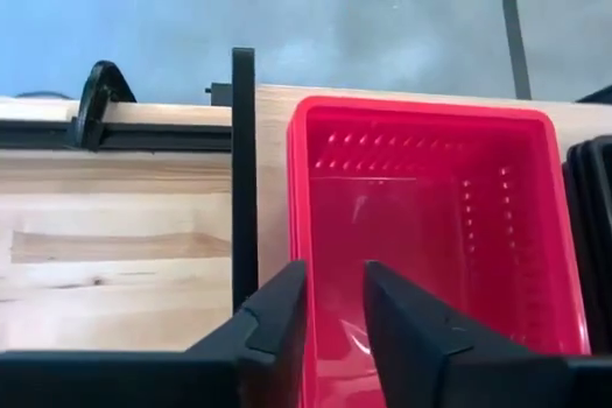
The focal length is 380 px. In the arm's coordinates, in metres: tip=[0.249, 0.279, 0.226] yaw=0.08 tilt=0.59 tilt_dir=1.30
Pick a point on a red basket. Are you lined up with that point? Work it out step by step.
Red basket: at (427, 181)
Spot straight below the gripper: (260, 286)
Error right in the image ≈ 0.079 m
Error up in the image ≈ 0.058 m
Image right, in the arm's axes = (cos(yaw), sin(yaw)) = (cos(0.08), sin(0.08)) = (0.997, 0.080)
Image up, in the arm's axes = (-sin(yaw), cos(yaw)) = (-0.080, 0.997)
Move = error right × image right + error up × image up = 0.079 × (0.997, 0.080) + 0.058 × (-0.080, 0.997) = (0.074, 0.064) m
New position = tip + move = (0.249, 0.279) + (0.074, 0.064) = (0.323, 0.343) m
Length of the move = √(0.074² + 0.064²) = 0.098 m
Lined up (within 0.02 m)? 0.098 ≥ 0.02, so no
